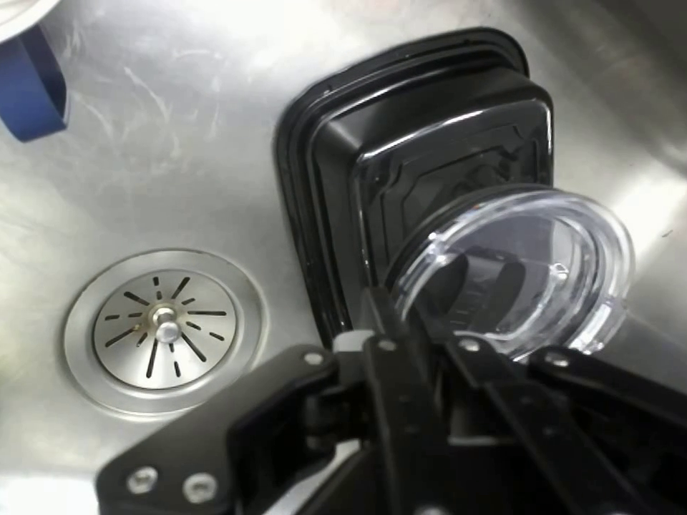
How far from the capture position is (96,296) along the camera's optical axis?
0.869 feet

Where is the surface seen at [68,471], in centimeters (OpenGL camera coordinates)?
(-16.6, -12.9, -30.5)

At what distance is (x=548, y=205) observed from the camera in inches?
6.74

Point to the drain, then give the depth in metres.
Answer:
[164,330], 0.290 metres

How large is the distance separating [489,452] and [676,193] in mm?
339

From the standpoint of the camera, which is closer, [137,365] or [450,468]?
[450,468]

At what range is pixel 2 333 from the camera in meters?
0.25

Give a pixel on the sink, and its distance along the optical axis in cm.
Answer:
(192, 193), 25.9 cm

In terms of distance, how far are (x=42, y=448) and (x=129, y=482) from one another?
0.27m

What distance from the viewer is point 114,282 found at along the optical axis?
26.5 centimetres

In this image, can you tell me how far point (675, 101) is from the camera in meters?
0.32

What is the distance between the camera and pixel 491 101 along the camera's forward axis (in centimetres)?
23.9

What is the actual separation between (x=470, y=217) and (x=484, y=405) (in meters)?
0.07

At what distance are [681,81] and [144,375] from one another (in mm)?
345

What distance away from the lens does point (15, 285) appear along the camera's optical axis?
0.24 meters

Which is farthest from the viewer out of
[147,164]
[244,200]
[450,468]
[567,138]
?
[567,138]

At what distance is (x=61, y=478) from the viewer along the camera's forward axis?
30.5cm

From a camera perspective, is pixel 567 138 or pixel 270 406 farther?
pixel 567 138

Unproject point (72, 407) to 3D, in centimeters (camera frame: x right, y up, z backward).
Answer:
(-15.4, -8.5, -28.8)
